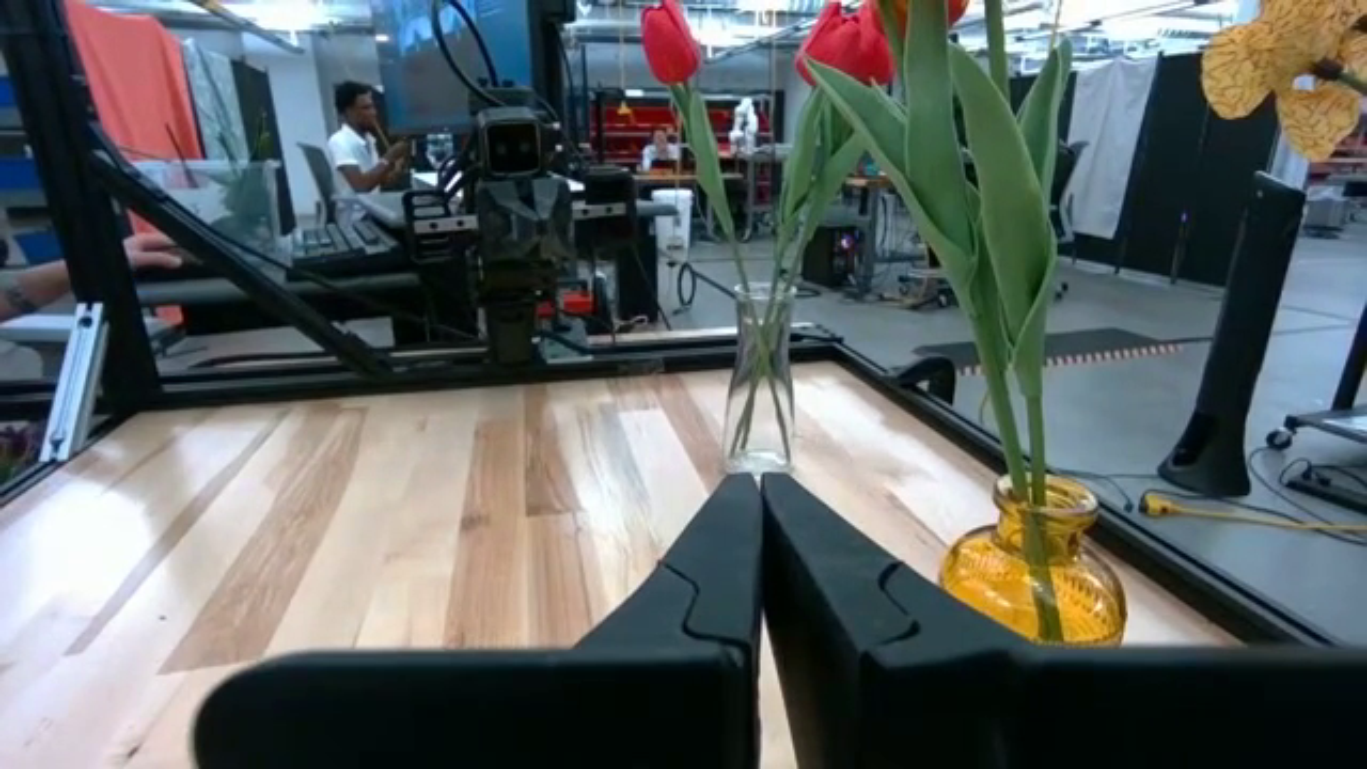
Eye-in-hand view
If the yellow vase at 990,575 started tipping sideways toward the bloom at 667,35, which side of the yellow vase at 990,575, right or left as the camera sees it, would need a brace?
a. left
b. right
a
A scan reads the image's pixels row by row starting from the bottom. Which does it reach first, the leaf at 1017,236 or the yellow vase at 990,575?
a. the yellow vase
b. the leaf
a
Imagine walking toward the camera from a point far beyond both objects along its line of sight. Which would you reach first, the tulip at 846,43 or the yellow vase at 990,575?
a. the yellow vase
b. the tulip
b
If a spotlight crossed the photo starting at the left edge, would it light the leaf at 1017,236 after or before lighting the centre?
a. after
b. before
a
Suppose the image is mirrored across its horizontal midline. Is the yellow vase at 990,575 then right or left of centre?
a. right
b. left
a
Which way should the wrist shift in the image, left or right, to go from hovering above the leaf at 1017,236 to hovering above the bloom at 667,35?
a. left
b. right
a
